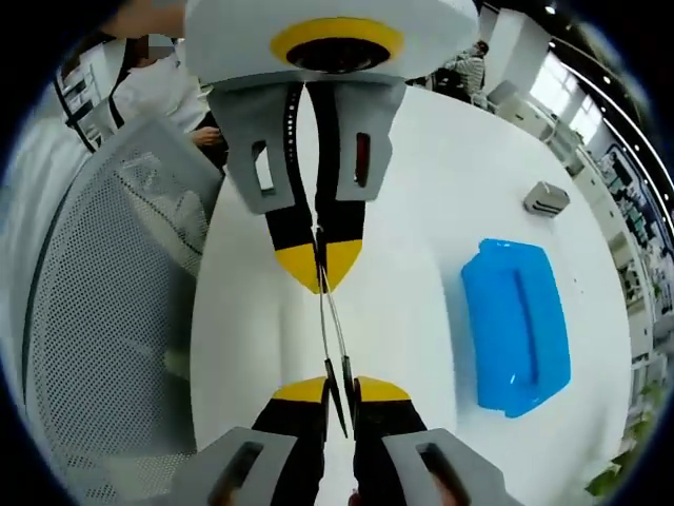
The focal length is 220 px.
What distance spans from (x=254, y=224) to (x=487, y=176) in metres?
0.38

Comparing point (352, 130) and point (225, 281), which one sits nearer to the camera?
point (352, 130)

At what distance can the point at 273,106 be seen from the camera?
0.214 ft

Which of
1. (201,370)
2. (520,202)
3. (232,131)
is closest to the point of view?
(232,131)

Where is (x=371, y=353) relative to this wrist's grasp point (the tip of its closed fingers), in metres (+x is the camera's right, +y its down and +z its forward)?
(0.023, 0.008, 0.051)

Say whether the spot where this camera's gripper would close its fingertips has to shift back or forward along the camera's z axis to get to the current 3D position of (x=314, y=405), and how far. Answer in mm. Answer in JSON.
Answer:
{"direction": "back", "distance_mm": 51}

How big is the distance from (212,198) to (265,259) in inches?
5.19

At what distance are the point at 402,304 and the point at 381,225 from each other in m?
0.09

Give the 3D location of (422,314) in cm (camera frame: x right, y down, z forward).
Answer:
(7.8, 4.1, 19.5)

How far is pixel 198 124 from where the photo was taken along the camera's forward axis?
0.59 metres

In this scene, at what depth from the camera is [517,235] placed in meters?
0.26

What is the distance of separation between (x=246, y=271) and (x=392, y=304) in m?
0.14

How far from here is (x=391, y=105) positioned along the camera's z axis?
0.07m

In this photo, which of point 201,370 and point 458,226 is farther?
point 458,226

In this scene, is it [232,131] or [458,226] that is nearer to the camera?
[232,131]

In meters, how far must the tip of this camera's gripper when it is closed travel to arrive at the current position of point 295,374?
0.06

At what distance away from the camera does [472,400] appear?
0.16 metres

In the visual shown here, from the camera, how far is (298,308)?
189 millimetres

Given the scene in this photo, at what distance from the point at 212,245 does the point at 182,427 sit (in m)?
0.19

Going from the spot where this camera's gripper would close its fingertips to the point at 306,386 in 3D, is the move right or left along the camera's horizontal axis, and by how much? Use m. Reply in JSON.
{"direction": "left", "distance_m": 0.019}

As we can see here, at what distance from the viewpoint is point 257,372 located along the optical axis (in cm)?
16.2

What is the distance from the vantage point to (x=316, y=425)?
61mm

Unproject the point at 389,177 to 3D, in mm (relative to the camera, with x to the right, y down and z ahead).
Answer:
(65, -121, 269)

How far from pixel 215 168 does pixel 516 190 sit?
51.1 centimetres

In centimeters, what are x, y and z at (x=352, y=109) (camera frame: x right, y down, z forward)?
(0.5, -6.4, 7.2)

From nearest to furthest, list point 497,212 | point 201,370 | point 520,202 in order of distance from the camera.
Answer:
point 201,370
point 497,212
point 520,202

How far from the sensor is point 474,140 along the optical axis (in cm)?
36.6
